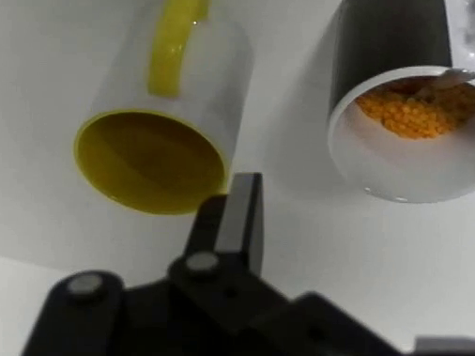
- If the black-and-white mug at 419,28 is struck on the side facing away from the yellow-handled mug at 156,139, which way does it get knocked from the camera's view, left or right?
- left
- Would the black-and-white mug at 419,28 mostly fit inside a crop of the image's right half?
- yes
